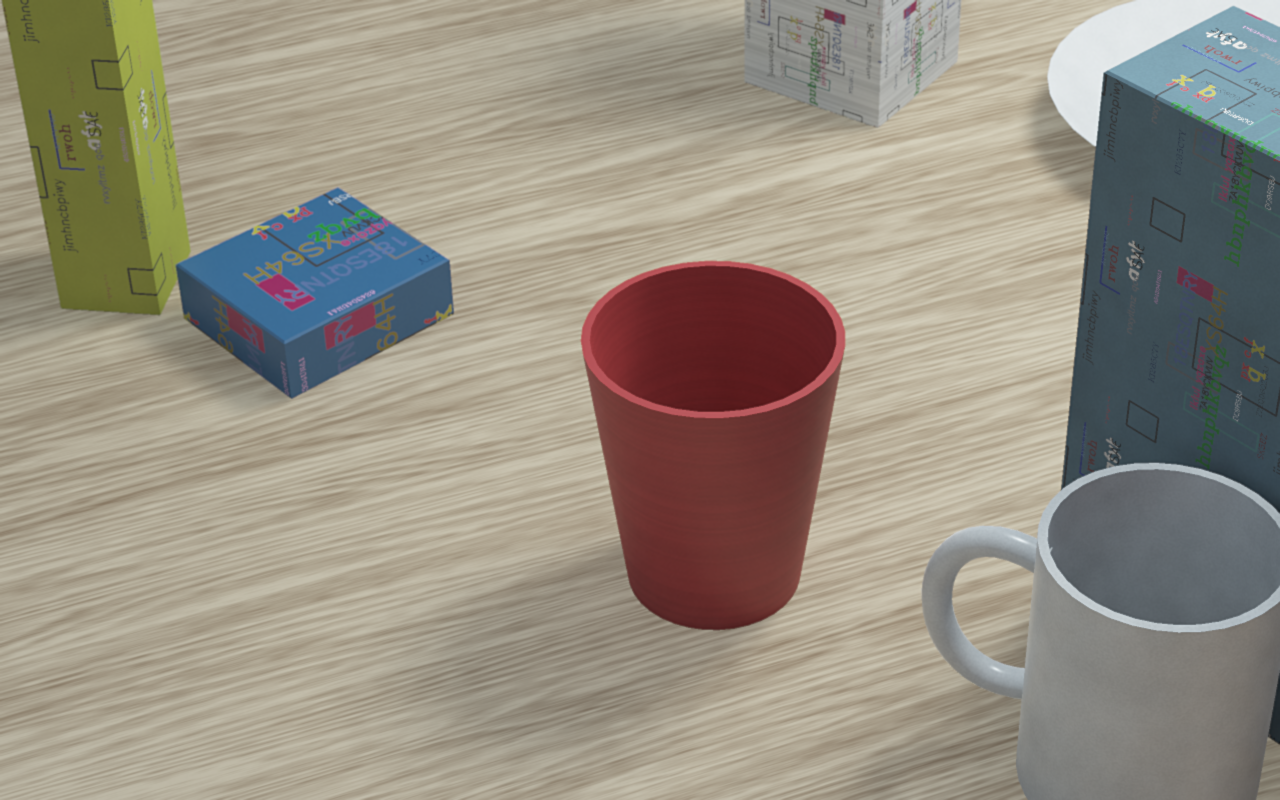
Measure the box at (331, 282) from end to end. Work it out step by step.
True size ≈ 9.0 cm
Edge pixels: (214, 341), (417, 239)
Apparent size = √((417 − 214)² + (341 − 239)²) = 227 px
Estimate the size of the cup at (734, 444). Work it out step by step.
True size ≈ 12.4 cm
Edge pixels: (697, 261), (769, 616)
Apparent size = √((769 − 697)² + (616 − 261)²) = 362 px
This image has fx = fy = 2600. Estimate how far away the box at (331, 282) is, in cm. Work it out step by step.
Depth = focal length × true size / apparent size = 2600 × 9.0 / 227 = 103.1 cm
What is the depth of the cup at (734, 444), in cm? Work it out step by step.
Depth = focal length × true size / apparent size = 2600 × 12.4 / 362 = 89.1 cm
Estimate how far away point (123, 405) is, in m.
1.000
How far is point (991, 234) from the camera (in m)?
1.080
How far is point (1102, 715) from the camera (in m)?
0.777
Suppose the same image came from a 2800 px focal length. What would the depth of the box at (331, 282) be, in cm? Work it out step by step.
Depth = focal length × true size / apparent size = 2800 × 9.0 / 227 = 111.0 cm
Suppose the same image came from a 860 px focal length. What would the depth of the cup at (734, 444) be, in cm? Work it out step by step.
Depth = focal length × true size / apparent size = 860 × 12.4 / 362 = 29.5 cm
